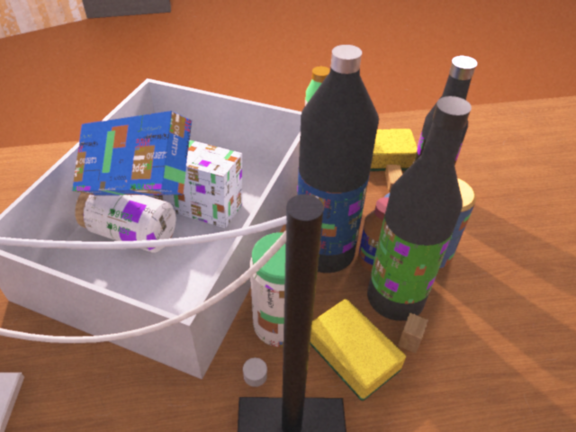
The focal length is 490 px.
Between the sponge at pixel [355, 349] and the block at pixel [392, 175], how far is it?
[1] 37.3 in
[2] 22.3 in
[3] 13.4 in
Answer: [3]
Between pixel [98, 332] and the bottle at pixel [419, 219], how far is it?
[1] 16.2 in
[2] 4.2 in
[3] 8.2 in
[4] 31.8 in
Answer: [1]
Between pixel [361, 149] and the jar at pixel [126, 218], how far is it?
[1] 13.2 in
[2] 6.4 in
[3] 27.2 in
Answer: [1]
